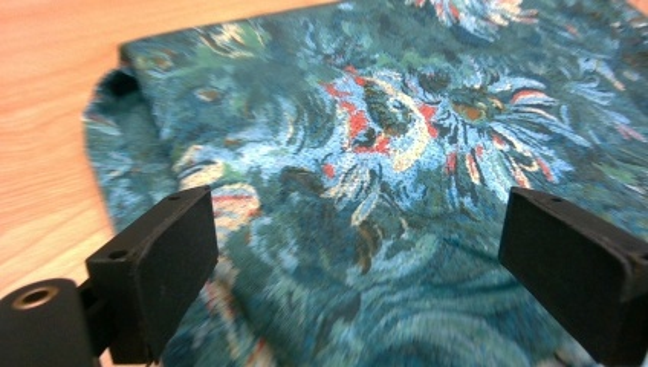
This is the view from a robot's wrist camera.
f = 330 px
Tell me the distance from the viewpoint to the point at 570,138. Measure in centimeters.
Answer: approx. 16.6 cm
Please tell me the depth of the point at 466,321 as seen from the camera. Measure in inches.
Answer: approx. 3.7 in
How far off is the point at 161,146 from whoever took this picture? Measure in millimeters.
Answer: approx. 141 mm
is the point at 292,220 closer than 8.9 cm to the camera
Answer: nope
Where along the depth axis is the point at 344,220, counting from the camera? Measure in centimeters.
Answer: approx. 12.8 cm
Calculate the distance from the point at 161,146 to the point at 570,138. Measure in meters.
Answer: approx. 0.196 m
